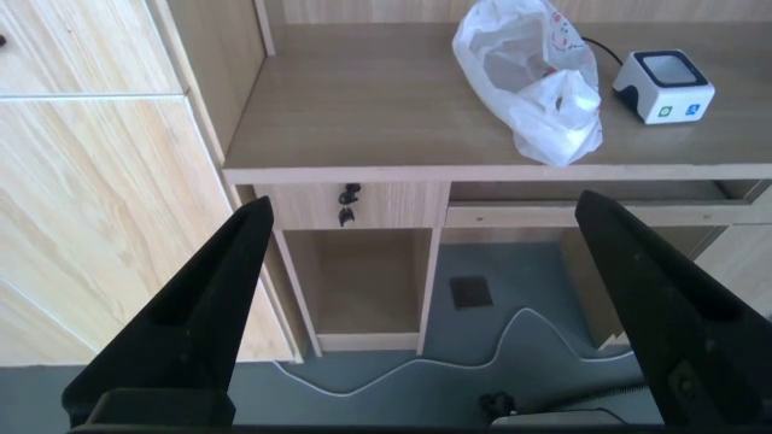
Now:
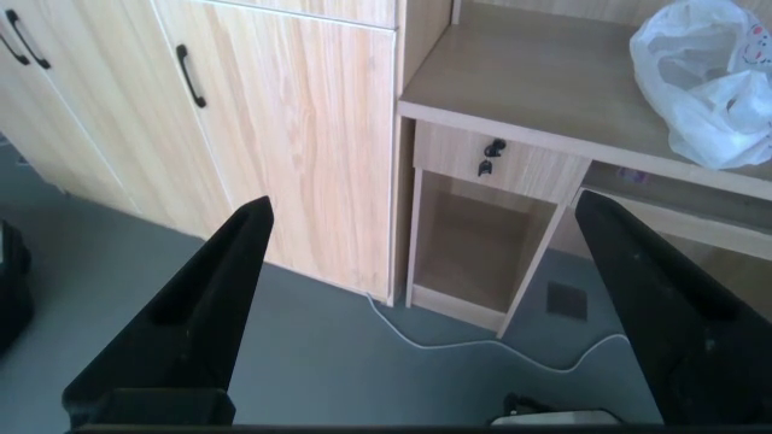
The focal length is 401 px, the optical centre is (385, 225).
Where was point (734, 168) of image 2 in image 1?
[577, 160]
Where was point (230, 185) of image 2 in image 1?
[47, 302]
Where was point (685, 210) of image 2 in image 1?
[548, 203]
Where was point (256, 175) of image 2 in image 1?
[78, 284]
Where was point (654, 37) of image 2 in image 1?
[473, 35]
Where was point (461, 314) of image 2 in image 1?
[375, 345]
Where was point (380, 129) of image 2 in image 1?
[213, 203]
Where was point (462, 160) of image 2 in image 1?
[320, 213]
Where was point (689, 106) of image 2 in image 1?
[523, 110]
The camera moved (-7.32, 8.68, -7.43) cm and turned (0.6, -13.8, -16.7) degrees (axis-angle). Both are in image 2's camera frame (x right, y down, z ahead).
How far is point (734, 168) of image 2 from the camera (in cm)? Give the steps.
Same point in image 1: (577, 160)
Lens distortion: small
Corrected for the turn = (577, 160) rotated by (-0.6, 13.8, 16.7) degrees = (725, 237)
Shift in y = 237 - 168 = 69 px
Pixels from centre = 237 - 225 = 12 px
Depth = (focal length * move down - pixels from centre * move ahead) / shift = (401 * 8.68 - 12 * (-7.43)) / 69 = (3480.68 - (-89.16)) / 69 = 3569.84 / 69 = 51.7 cm
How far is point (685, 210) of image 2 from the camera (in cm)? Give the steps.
Same point in image 1: (548, 203)
Lens distortion: small
Corrected for the turn = (548, 203) rotated by (-0.6, 13.8, 16.7) degrees = (673, 274)
Shift in y = 274 - 210 = 64 px
Pixels from centre = 274 - 225 = 49 px
Depth = (focal length * move down - pixels from centre * move ahead) / shift = (401 * 8.68 - 49 * (-7.43)) / 64 = (3480.68 - (-364.07)) / 64 = 3844.75 / 64 = 60.1 cm
